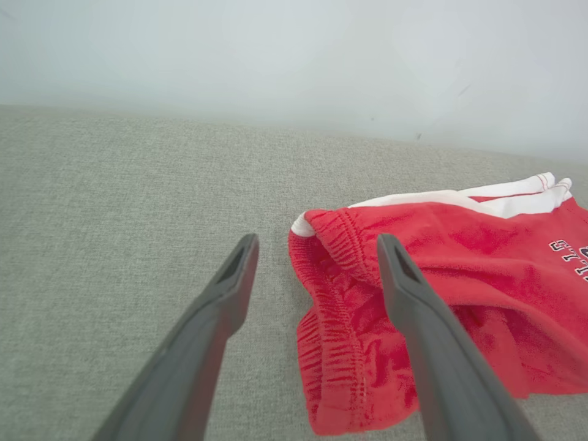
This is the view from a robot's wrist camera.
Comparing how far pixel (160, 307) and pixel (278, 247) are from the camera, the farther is pixel (278, 247).
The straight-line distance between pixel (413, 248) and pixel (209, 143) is 18.4 cm.
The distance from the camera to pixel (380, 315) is 14.3 cm.
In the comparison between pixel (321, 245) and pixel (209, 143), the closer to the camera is pixel (321, 245).
